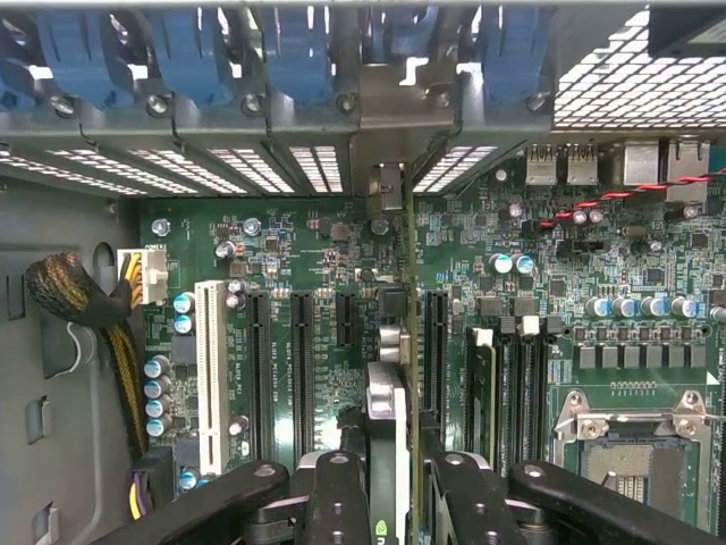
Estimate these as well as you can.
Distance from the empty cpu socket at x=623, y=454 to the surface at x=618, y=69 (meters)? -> That's roughly 0.178 m.
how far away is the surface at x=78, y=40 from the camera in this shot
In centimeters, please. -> Roughly 7.9 cm from the viewpoint.
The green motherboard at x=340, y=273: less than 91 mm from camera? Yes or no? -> No
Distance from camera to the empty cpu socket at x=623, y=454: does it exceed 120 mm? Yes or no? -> Yes
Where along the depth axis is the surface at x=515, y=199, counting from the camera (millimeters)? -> The camera is 206 mm from the surface at x=515, y=199.
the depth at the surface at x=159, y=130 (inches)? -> The surface at x=159, y=130 sits about 3.8 in away.
